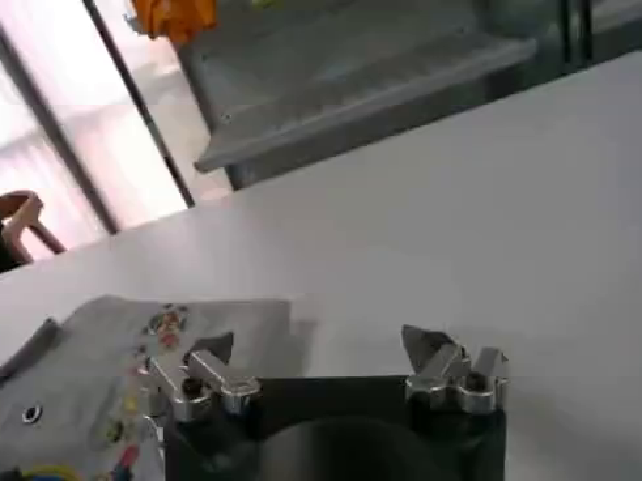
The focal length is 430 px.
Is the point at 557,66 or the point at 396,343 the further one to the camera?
the point at 557,66

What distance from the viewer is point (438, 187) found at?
43.4cm

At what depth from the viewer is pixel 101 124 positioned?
5.713ft

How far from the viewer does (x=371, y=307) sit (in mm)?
308

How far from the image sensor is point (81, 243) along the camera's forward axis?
202.5 centimetres

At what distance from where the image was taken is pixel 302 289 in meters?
0.357

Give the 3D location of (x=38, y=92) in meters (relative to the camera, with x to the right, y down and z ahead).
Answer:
(-1.123, -0.588, 1.686)

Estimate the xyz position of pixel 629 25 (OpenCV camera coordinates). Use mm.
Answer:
(950, -661, 1361)

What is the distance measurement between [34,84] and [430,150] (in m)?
1.781

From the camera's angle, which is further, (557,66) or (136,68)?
(136,68)

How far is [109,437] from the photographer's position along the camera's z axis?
281mm

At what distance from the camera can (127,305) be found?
436mm

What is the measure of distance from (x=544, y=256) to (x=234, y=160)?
96.2cm

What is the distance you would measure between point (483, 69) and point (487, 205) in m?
0.836

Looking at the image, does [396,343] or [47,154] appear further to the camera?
[47,154]

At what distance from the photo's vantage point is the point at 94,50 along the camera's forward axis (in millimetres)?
1605

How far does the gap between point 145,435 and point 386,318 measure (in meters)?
0.173
